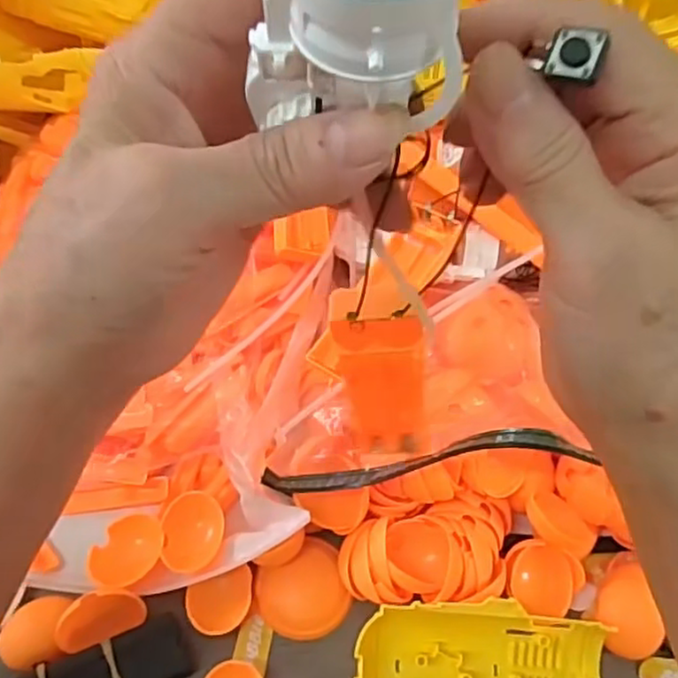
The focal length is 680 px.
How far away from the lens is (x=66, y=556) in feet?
1.212

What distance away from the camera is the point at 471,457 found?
1.160 feet

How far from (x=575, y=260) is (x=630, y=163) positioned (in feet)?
0.094

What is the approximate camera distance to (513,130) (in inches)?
6.20

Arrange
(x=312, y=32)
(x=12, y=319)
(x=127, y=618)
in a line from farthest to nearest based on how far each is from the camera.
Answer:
(x=127, y=618), (x=12, y=319), (x=312, y=32)

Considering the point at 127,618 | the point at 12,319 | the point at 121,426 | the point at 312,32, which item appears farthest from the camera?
the point at 121,426

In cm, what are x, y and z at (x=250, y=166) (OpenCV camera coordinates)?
(-1.9, -3.8, 15.0)

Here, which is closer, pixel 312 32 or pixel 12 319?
pixel 312 32

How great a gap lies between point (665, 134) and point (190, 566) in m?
0.306

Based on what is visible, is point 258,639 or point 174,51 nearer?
point 174,51

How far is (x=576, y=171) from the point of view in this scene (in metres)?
0.156

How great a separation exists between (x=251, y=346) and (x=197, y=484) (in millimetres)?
87

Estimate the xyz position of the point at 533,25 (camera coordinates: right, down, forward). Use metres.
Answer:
(0.045, -0.073, 0.160)

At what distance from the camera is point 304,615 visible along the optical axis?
0.359 metres

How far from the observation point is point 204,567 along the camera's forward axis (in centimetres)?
35.8

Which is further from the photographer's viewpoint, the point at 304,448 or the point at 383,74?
the point at 304,448

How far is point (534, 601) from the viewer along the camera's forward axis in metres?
0.365

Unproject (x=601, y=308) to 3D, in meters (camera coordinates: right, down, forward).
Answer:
(0.061, -0.007, 0.157)

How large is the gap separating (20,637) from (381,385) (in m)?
0.234

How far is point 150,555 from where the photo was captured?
36.5 cm

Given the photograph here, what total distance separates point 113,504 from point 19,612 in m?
0.072

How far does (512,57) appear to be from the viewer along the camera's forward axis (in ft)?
0.510

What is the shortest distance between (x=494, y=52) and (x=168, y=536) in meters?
0.302
